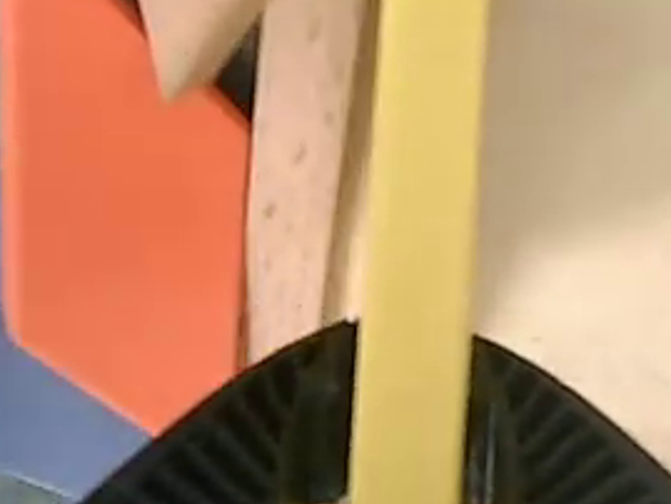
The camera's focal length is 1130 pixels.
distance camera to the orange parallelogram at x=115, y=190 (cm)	12.9
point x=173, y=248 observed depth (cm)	13.4
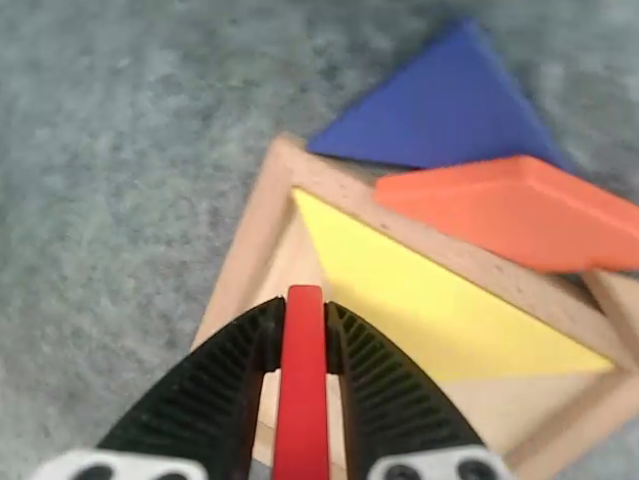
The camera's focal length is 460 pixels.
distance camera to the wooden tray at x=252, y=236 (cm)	14.5
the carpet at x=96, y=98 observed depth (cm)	13.5
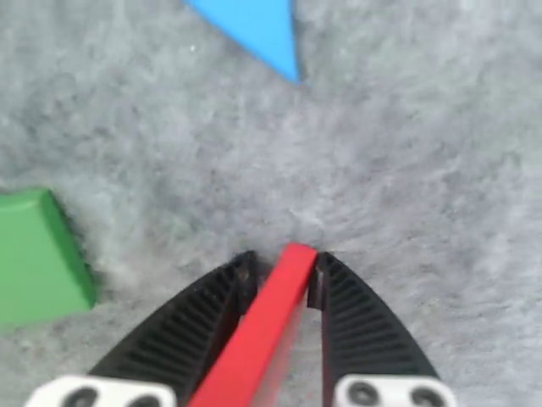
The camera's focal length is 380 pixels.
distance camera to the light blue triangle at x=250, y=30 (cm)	10.1
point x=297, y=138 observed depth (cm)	12.0
